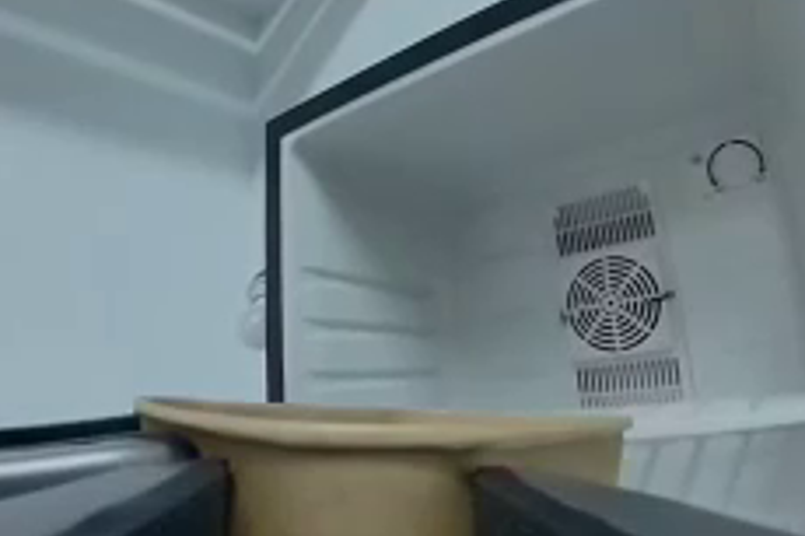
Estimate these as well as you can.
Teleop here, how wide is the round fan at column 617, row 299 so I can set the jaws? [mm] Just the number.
81
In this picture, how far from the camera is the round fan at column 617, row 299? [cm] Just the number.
42.4
